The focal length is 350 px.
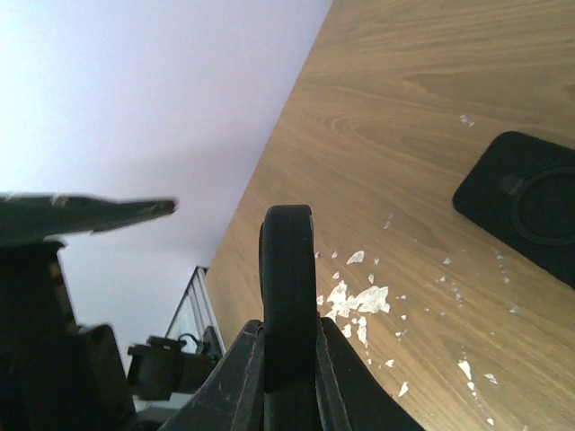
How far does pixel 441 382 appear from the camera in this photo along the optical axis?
265mm

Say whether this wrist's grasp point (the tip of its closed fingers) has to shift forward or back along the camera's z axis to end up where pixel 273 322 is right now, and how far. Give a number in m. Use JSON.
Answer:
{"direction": "back", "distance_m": 0.021}

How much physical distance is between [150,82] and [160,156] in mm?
145

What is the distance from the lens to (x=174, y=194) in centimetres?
76.6

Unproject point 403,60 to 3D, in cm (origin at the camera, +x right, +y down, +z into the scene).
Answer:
(14.3, -19.5, 43.6)

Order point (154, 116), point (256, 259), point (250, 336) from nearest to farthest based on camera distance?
1. point (250, 336)
2. point (256, 259)
3. point (154, 116)

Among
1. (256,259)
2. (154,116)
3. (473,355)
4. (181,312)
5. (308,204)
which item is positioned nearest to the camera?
(473,355)

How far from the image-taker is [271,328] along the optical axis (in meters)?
0.074

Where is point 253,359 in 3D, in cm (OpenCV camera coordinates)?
(-0.7, 3.0, 7.4)

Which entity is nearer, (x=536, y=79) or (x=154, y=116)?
(x=536, y=79)

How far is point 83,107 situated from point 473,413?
2.406ft

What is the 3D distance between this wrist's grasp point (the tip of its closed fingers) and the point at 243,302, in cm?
51.3

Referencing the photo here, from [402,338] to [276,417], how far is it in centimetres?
26.2

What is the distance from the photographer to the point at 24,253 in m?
0.168

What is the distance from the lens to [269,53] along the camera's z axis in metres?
0.733

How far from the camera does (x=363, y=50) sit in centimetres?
53.0

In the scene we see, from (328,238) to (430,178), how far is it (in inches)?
6.04

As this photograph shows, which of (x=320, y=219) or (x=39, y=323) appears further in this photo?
(x=320, y=219)

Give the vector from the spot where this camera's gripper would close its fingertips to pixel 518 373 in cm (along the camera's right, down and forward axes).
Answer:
(14.8, 6.8, 12.9)

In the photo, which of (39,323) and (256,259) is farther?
(256,259)

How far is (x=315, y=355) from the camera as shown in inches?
2.87

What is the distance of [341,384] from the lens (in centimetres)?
6.2

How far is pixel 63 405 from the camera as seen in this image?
0.162 metres

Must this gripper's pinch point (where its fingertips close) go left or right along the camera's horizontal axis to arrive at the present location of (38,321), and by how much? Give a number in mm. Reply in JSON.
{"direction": "left", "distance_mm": 118}

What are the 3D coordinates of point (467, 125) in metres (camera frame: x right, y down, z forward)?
(0.166, -0.085, 0.323)

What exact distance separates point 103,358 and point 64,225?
85 mm

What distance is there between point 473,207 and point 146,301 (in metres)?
0.772
